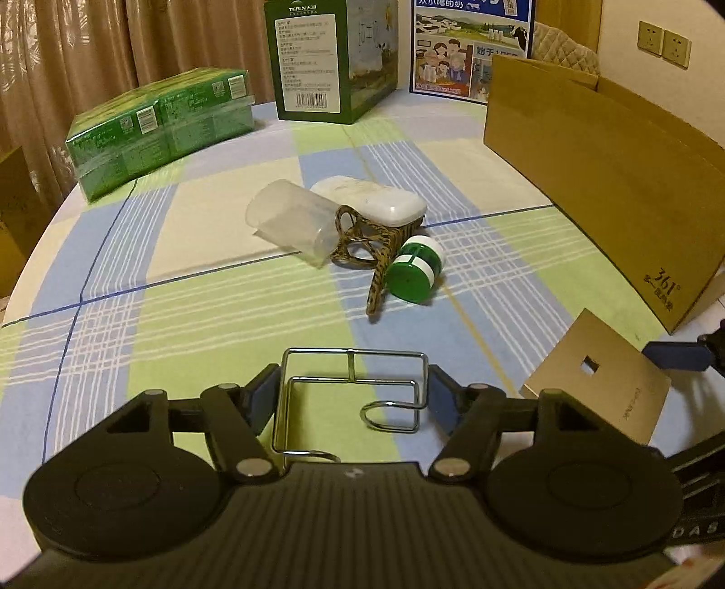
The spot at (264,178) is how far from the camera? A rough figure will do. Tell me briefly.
From the lens, the spot at (264,178) is about 34cm away.
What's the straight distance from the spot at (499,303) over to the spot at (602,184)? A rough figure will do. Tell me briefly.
The distance separating the spot at (499,303) and the spot at (602,184) is roughly 16cm.
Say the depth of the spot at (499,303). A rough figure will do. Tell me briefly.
The spot at (499,303) appears at a camera distance of 21cm.
